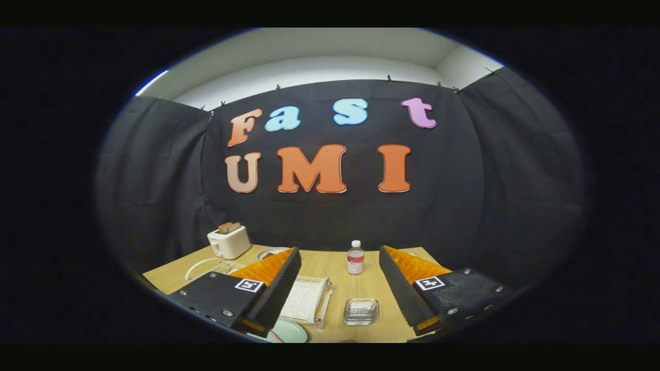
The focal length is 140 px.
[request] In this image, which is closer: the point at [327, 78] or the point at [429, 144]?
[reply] The point at [429, 144].
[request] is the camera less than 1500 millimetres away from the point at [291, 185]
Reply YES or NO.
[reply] YES.
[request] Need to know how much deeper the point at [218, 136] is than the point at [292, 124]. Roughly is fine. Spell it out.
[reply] One hundred fifteen millimetres.
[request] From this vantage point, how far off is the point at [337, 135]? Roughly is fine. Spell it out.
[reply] Six hundred eighty-eight millimetres.
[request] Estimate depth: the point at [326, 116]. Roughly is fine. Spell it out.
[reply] Six hundred ninety-four millimetres.
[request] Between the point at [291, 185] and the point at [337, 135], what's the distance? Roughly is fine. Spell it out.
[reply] Three hundred seventy millimetres.
